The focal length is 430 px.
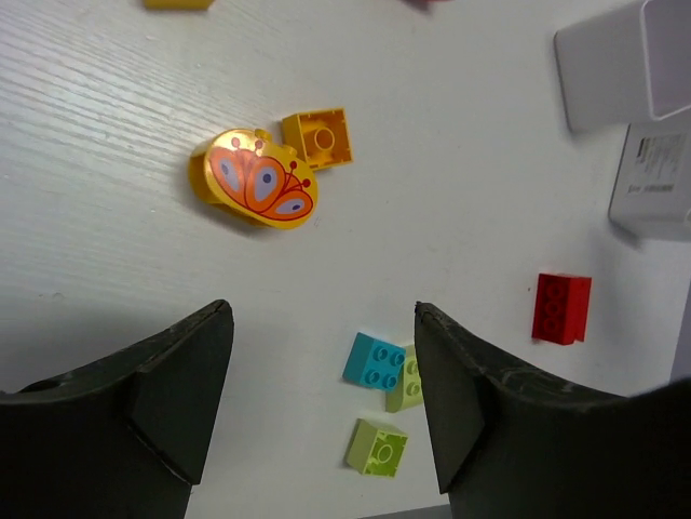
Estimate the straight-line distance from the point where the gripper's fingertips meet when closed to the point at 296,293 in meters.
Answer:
0.116

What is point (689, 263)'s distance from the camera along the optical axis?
0.614m

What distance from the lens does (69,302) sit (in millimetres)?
198

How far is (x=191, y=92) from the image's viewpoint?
0.217m

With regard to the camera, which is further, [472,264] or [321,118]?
[472,264]

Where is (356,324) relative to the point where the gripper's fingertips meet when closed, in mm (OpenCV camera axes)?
(19, 25, 143)

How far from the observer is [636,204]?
1.456 ft

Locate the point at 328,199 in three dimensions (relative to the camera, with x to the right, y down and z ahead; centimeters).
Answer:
(-0.5, -4.1, 26.9)

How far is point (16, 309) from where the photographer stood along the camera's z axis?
0.187 meters

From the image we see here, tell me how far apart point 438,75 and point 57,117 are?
0.244 m

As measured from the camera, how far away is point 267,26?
0.770 ft

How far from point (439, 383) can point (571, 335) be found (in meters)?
0.342

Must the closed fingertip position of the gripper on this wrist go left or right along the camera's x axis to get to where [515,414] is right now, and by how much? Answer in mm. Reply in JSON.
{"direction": "right", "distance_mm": 32}

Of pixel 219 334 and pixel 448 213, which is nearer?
pixel 219 334

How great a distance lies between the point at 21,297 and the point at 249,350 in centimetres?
11.6

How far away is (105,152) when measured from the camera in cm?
19.9

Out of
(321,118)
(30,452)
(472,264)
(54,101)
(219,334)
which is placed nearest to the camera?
(30,452)

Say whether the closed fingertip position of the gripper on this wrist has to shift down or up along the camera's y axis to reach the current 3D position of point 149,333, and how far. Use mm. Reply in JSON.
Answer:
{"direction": "down", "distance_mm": 20}

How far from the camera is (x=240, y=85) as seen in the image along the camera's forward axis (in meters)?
0.230

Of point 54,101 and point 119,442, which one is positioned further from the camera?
point 54,101

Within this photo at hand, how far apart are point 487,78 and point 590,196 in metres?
0.195

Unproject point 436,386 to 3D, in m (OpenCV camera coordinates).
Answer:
(0.027, 0.033, 0.114)

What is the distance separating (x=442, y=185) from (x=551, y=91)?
0.540ft

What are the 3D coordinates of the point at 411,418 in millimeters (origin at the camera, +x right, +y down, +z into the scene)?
(59, 122, 332)

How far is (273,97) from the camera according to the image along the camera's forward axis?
0.241 meters

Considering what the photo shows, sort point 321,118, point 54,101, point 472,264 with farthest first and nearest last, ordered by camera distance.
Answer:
point 472,264, point 321,118, point 54,101

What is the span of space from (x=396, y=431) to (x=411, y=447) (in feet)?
0.163
